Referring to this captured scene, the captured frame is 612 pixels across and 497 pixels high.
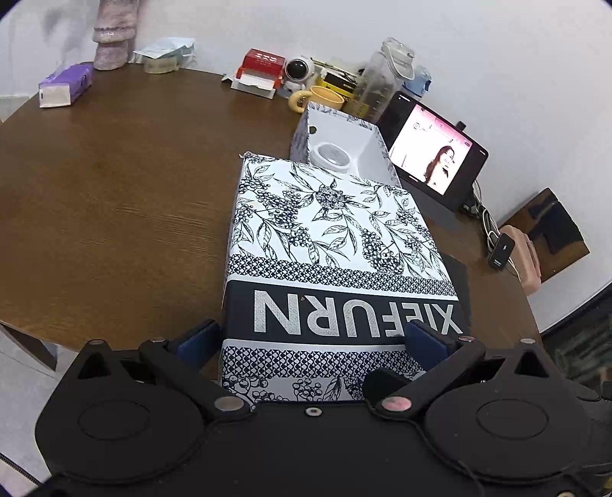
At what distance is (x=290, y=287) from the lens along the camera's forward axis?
0.467ft

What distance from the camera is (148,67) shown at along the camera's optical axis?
0.555 m

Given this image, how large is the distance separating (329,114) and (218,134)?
0.725 ft

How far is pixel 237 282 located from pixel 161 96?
2.015ft

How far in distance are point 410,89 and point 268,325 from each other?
2.635ft

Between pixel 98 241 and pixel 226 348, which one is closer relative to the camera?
pixel 226 348

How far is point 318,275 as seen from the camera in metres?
0.153

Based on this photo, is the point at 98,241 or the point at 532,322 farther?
the point at 532,322

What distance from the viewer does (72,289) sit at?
23.5 centimetres

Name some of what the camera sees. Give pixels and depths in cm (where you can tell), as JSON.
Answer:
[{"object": "matching open box", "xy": [377, 149], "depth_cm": 51.9}, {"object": "black-and-white floral box lid", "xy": [329, 229], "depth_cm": 17.9}, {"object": "yellow mug", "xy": [321, 99]}]

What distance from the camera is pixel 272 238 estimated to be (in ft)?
0.522

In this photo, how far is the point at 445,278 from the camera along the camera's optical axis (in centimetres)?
18.8

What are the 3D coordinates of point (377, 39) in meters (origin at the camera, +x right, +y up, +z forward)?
(0.181, 0.603, 0.633)

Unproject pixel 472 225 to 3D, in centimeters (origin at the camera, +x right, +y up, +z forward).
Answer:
(43.0, 7.1, 68.5)

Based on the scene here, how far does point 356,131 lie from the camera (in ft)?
1.796

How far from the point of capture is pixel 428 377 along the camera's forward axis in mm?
69

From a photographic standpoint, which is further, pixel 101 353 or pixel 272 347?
pixel 272 347

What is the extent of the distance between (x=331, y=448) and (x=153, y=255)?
32.7 centimetres
